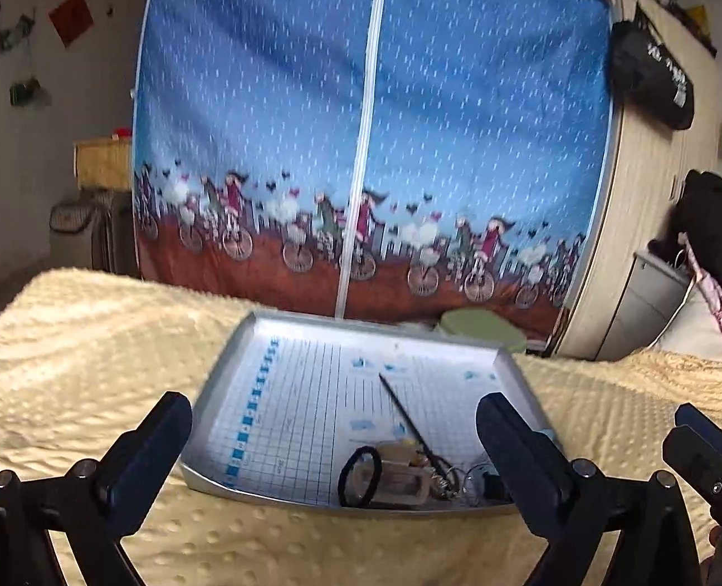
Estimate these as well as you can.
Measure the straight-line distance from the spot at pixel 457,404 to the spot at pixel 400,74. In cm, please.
80 centimeters
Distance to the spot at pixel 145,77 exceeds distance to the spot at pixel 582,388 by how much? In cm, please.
37 centimeters
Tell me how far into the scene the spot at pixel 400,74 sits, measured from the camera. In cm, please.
76 centimeters
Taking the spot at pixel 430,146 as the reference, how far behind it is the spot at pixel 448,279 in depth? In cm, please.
14 centimeters
